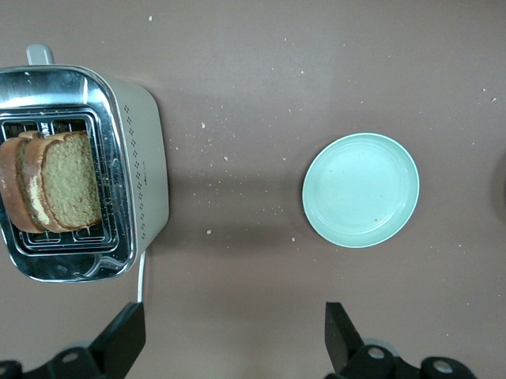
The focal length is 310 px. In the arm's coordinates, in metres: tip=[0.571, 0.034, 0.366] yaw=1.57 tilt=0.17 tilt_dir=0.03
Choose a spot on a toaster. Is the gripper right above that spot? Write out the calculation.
Toaster: at (143, 157)
Spot straight below the gripper: (247, 174)
Offset right in the image ≈ -0.132 m
Offset up in the image ≈ 0.050 m
Image right, in the arm's axes = (cos(yaw), sin(yaw)) = (cos(1.57), sin(1.57)) = (0.001, 1.000)
Image up, in the arm's axes = (-sin(yaw), cos(yaw)) = (-1.000, 0.001)
Move = offset right × image right + offset up × image up = -0.132 × (0.001, 1.000) + 0.050 × (-1.000, 0.001) = (-0.050, -0.132) m
Target = tip + move = (0.571, 0.034) + (-0.050, -0.132) = (0.521, -0.098) m
Length of the move = √((-0.050)² + (-0.132)²) = 0.141 m
Lined up (within 0.02 m)? 0.141 ≥ 0.02, so no
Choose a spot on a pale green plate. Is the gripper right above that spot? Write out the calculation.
Pale green plate: at (360, 190)
Spot straight below the gripper: (247, 174)
Offset right in the image ≈ 0.196 m
Offset up in the image ≈ -0.033 m
Image right, in the arm's axes = (cos(yaw), sin(yaw)) = (cos(1.57), sin(1.57)) = (0.001, 1.000)
Image up, in the arm's axes = (-sin(yaw), cos(yaw)) = (-1.000, 0.001)
Move = offset right × image right + offset up × image up = 0.196 × (0.001, 1.000) + (-0.033) × (-1.000, 0.001) = (0.033, 0.196) m
Target = tip + move = (0.571, 0.034) + (0.033, 0.196) = (0.604, 0.230) m
Length of the move = √(0.033² + 0.196²) = 0.199 m
Lined up (within 0.02 m)? 0.199 ≥ 0.02, so no
